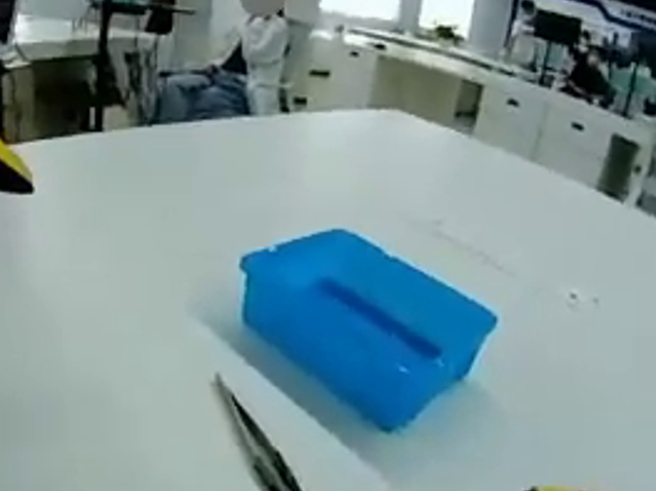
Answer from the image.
Is point [609, 63] nearer to the camera than the container located at [365, 317], or the other way round? Format: JSON

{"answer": "container located at [365, 317]"}

What is the depth value of point [205, 113] (m)? Format: JSON

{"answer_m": 2.34}

Estimate the distance between the camera and point [475, 26]. (in m) Format: JSON

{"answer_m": 5.89}

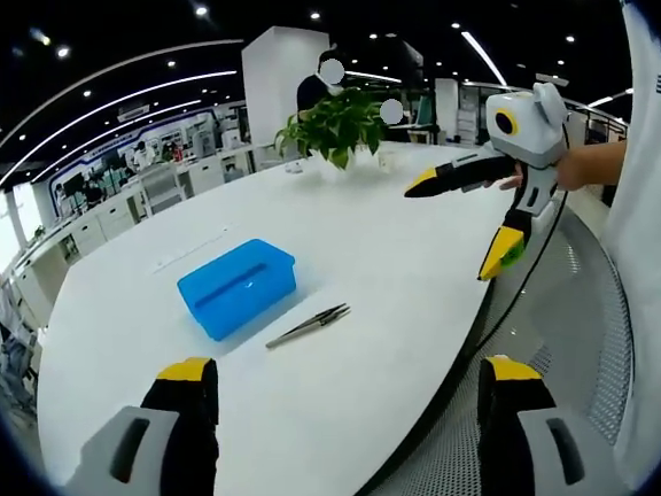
Is point [255, 416] nearer to the camera than point [211, 105], or the other way round? Format: JSON

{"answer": "point [255, 416]"}

What is the depth value of point [381, 218] (m)? Format: JSON

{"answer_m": 0.56}

Estimate the distance between the camera and point [522, 173]. (in m) Format: JSON

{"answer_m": 0.18}

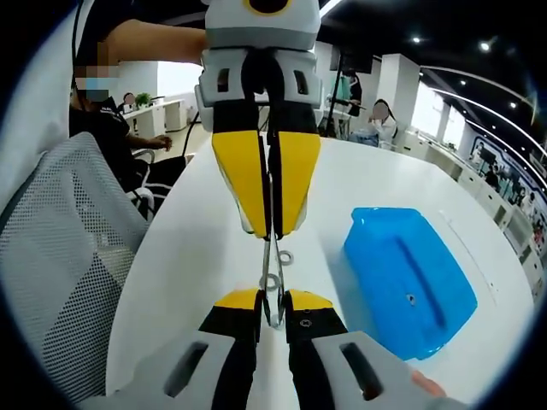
Is point [138, 237] nearer to the camera than point [159, 114], or the other way round? Format: JSON

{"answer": "point [138, 237]"}

What is the depth value of point [367, 276] (m)? Format: JSON

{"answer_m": 0.15}

Estimate the distance between the camera and point [308, 143]. (in m) Format: JSON

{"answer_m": 0.08}

